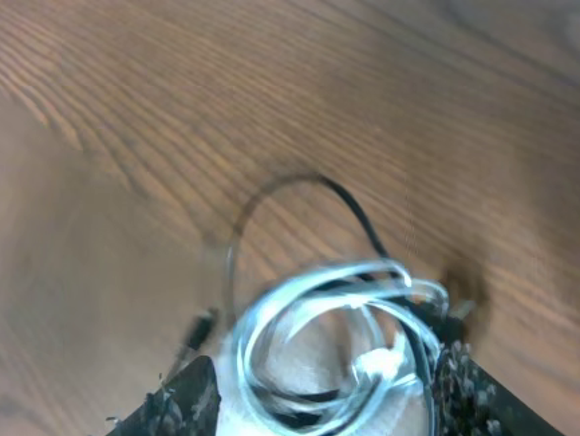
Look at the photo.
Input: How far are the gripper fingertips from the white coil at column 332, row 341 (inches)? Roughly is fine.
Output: 7 inches.
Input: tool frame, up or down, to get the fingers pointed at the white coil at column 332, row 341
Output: Down.
